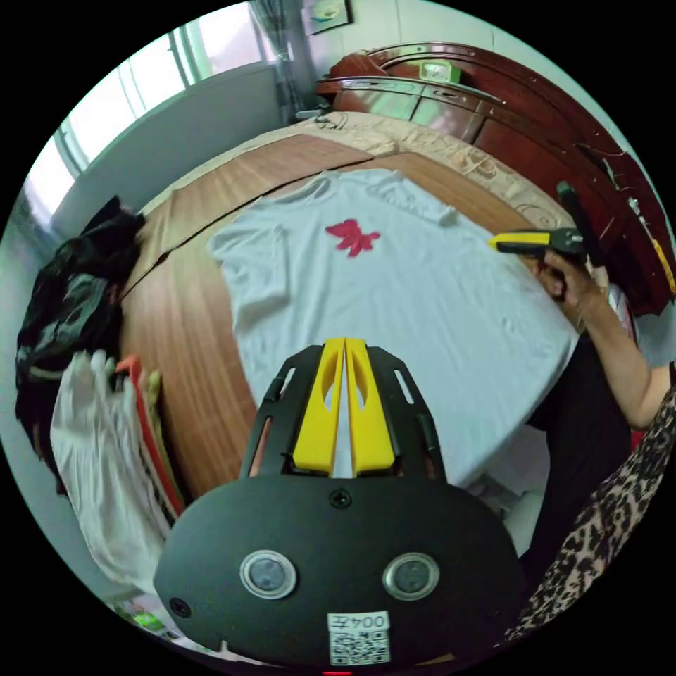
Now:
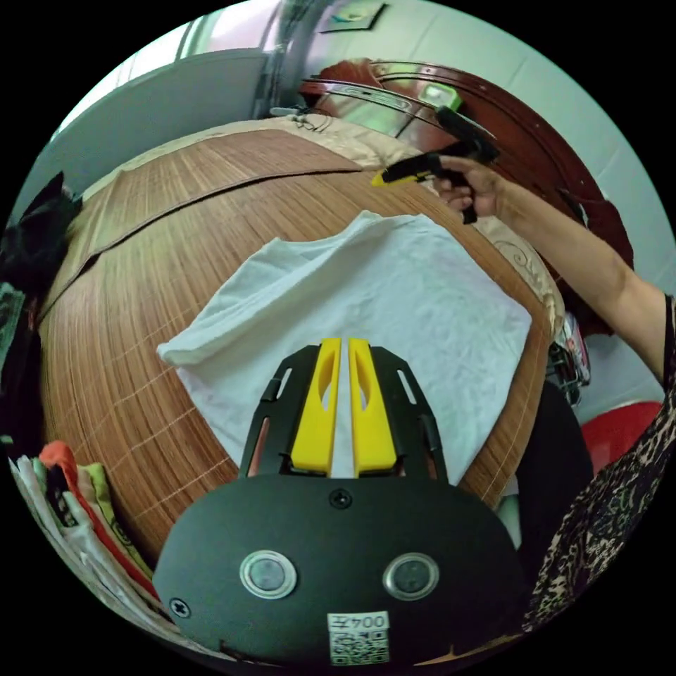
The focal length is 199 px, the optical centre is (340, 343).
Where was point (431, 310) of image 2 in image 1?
[410, 263]
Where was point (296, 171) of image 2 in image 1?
[312, 172]
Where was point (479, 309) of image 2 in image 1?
[472, 263]
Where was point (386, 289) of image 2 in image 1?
[370, 251]
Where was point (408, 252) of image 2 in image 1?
[400, 221]
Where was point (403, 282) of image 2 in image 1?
[387, 244]
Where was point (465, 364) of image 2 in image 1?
[442, 308]
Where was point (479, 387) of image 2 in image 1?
[459, 332]
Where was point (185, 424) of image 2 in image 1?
[218, 343]
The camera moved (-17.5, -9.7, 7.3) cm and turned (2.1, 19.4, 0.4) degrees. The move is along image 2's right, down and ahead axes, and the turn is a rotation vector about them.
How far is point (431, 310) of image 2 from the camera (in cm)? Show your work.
Same point in image 1: (410, 263)
Lens distortion: small
With the camera's turn undone = (410, 263) rotated by (-2.1, -19.4, -0.4) degrees = (339, 275)
Shift in x = 339 - 431 = -92 px
Pixels from centre = 339 - 340 = -1 px
Depth = (focal length * move right - pixels from centre * move ahead) / shift = (199 * (-17.5) - (-1) * 7.3) / (-92) = (-3482.5 - (-7.3)) / (-92) = -3475.2 / (-92) = 37.8 cm
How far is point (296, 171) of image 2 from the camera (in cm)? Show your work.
Same point in image 1: (312, 172)
Lens distortion: too large to triangulate
Depth by eye: about 51.2 cm
